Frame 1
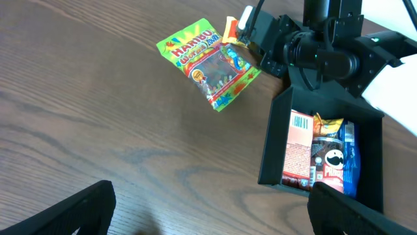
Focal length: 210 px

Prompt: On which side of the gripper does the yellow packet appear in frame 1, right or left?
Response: right

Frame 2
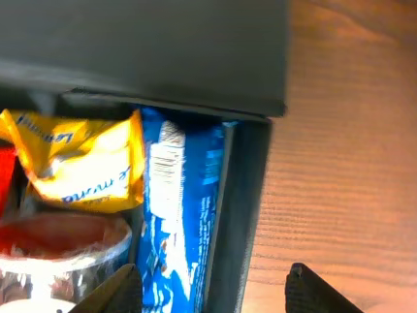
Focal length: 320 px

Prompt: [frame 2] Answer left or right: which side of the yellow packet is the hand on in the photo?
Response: right

